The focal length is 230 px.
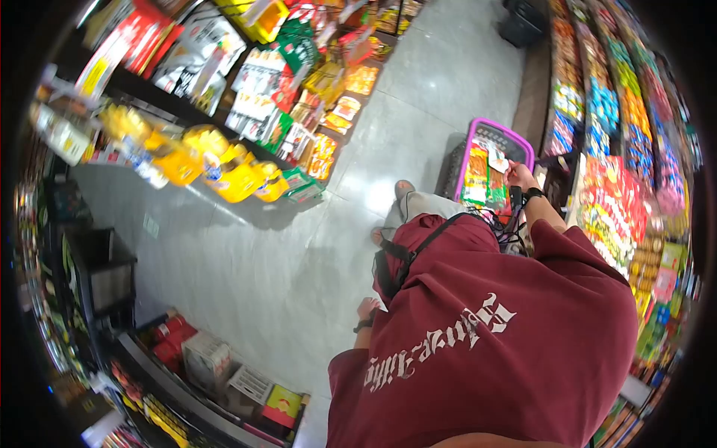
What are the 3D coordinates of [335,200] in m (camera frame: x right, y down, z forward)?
(-0.148, -0.140, 1.426)

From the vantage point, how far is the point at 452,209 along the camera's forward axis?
0.557m

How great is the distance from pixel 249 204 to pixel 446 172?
1280 mm

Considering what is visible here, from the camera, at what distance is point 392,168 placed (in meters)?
1.377

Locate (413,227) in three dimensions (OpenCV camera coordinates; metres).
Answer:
(0.145, 0.011, 0.599)

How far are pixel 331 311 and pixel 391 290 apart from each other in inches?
43.12

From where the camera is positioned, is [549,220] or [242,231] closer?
[549,220]

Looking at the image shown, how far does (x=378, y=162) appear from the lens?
137.8 cm

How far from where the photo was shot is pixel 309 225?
143.5 cm

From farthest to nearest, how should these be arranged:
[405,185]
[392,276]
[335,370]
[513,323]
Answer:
[405,185]
[392,276]
[335,370]
[513,323]

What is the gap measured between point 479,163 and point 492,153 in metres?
0.112

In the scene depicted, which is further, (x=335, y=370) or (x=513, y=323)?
(x=335, y=370)

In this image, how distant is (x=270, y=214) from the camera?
1.427 meters

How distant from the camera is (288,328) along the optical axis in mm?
1483

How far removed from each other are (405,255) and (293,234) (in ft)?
3.456

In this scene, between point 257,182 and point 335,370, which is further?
point 335,370

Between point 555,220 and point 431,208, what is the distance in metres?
0.352

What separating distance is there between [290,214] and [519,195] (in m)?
1.284

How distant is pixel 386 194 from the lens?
138.6 cm

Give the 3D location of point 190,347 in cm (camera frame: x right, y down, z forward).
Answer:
(-130.9, 96.2, 122.4)

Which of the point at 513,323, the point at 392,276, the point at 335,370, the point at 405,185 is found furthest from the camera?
the point at 405,185

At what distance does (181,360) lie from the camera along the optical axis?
1099mm

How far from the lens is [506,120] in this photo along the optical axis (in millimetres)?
1232
